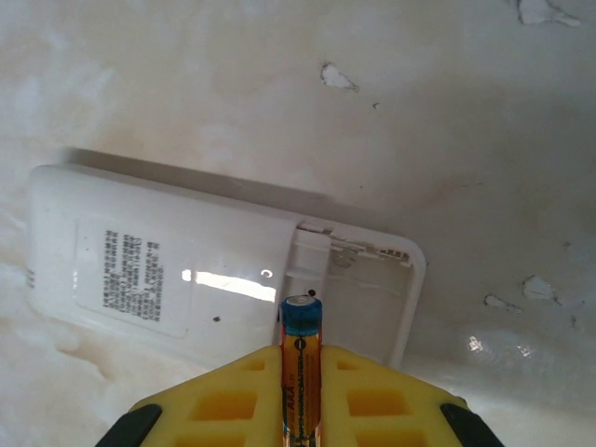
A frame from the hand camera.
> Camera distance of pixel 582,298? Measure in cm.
9.9 centimetres
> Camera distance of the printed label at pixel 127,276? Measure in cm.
11.0 centimetres
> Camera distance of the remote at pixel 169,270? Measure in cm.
10.7 centimetres
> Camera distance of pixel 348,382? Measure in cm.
7.2 centimetres
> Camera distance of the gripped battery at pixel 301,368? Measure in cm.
8.5 centimetres
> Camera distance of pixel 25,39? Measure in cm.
12.6 centimetres
